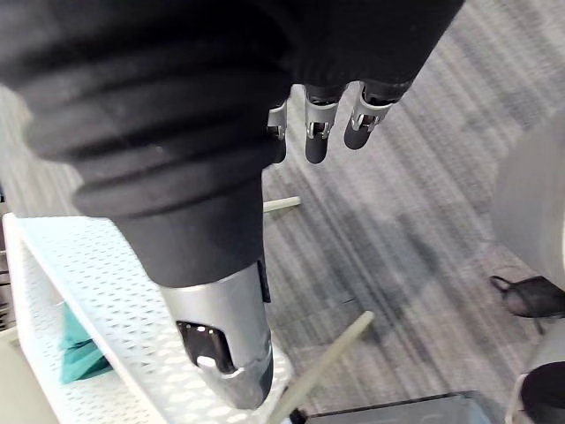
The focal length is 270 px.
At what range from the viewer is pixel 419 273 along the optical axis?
0.591m

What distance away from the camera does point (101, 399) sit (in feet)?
1.298

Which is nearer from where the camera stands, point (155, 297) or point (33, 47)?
point (33, 47)

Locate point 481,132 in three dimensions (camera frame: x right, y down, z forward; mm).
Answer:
(386, -168, 497)

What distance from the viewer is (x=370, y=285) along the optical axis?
65.5 centimetres

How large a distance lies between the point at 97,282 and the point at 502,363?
0.721m

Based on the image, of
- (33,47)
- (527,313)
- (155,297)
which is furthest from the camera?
(527,313)

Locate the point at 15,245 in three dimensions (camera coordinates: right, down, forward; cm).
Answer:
(-31.4, 2.8, 32.1)

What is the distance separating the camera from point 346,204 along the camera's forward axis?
661 millimetres

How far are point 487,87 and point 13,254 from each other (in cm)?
78.4

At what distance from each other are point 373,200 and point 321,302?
0.311 m

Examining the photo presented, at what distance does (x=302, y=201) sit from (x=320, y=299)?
10.74 inches

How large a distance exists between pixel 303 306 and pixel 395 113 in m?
0.549

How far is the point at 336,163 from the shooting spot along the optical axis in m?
0.660

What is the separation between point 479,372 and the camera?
0.551 metres

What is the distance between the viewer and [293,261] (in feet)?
2.536

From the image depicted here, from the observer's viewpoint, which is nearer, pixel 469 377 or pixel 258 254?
pixel 258 254

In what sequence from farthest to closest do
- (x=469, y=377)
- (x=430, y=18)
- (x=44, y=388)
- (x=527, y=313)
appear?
(x=469, y=377) > (x=527, y=313) > (x=44, y=388) > (x=430, y=18)

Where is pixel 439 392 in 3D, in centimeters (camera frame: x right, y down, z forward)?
(37.1, 38.4, 59.9)

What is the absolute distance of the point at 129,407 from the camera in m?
0.395

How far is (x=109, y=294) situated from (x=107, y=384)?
0.237 m

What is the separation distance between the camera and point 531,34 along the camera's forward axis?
43.6 centimetres
